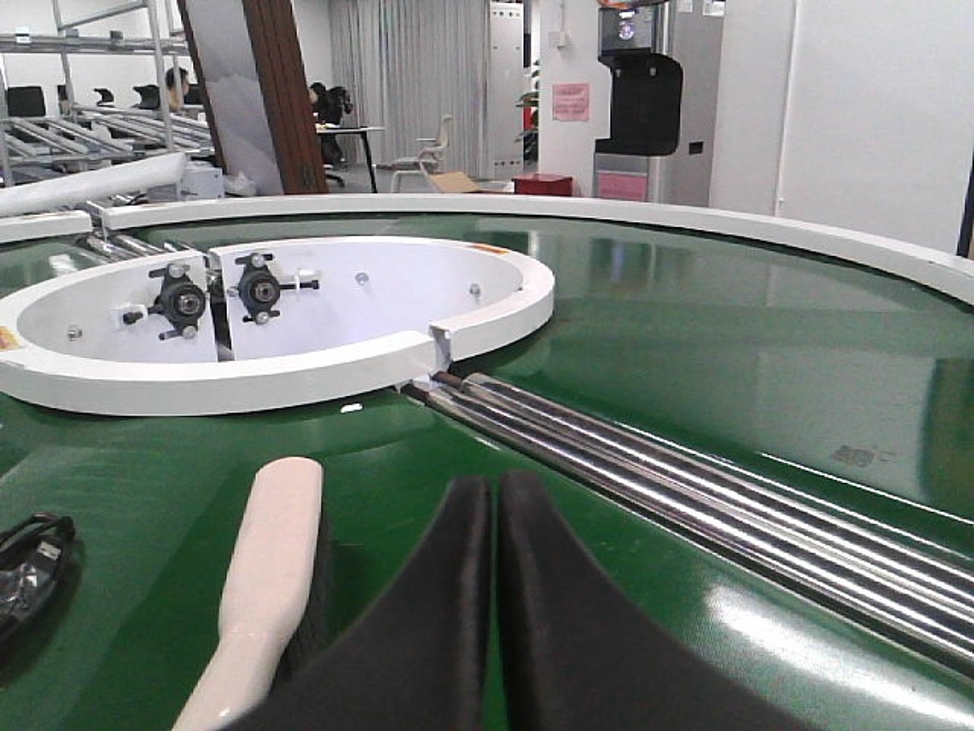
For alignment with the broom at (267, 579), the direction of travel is left.
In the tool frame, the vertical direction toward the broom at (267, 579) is down.
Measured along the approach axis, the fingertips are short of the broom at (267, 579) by 0.165 metres.
